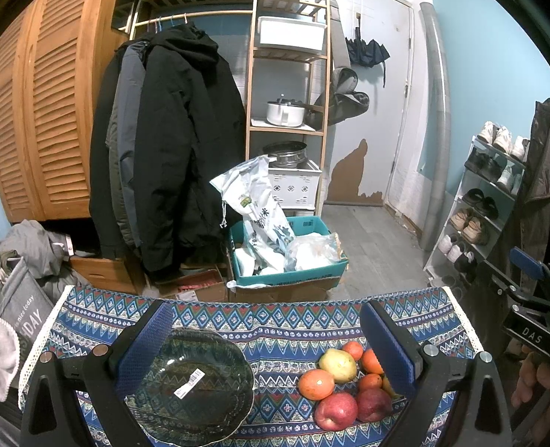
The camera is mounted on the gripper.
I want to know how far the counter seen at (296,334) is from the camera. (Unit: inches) 17.6
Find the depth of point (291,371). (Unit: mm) 366
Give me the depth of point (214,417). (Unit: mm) 282
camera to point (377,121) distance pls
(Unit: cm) 155.3
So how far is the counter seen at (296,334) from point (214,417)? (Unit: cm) 24.7
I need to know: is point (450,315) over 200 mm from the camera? yes
